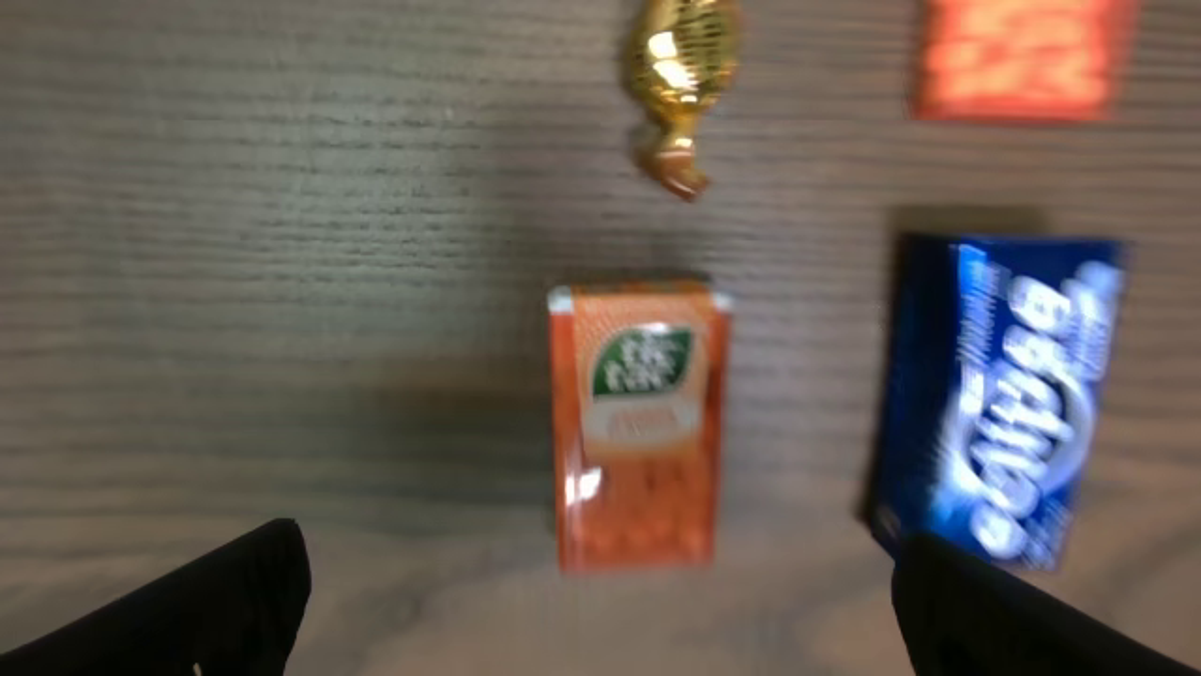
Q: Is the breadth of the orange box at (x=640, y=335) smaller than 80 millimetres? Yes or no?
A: yes
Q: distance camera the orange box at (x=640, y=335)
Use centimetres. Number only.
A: 12.3
